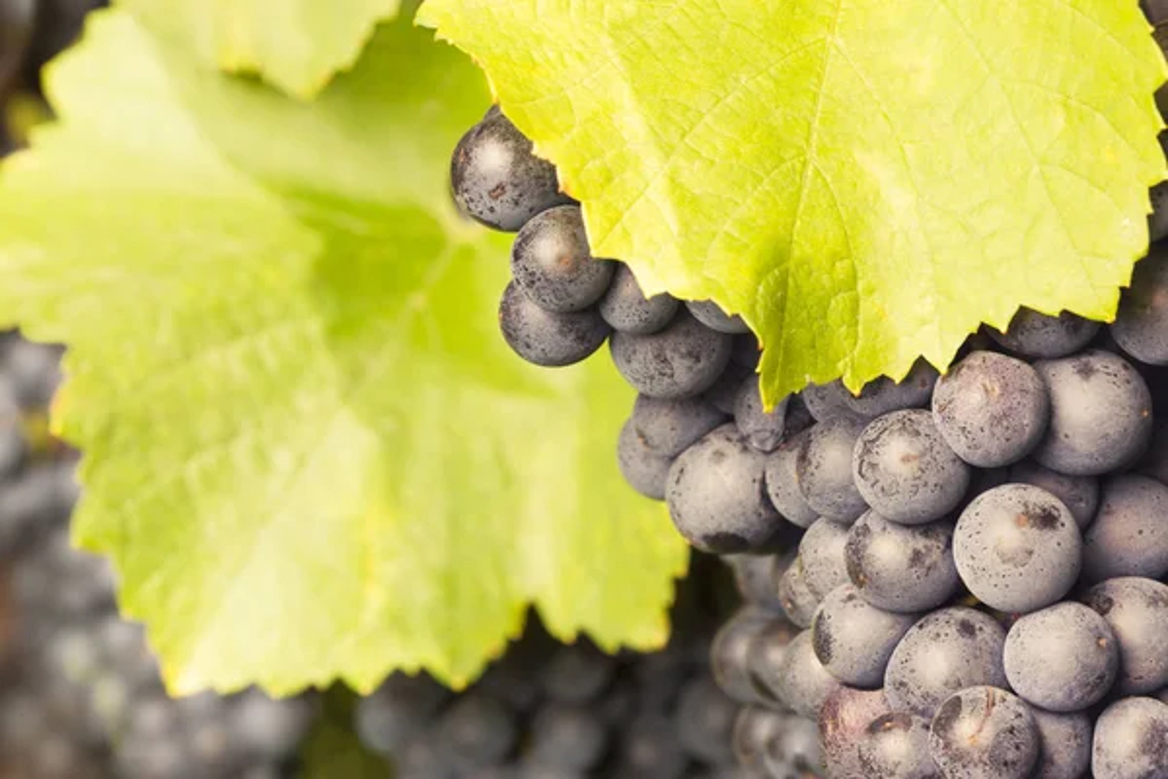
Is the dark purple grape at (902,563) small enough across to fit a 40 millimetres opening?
Yes

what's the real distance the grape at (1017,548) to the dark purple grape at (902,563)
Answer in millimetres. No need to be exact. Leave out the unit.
14

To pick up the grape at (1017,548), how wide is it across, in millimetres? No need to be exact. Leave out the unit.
14

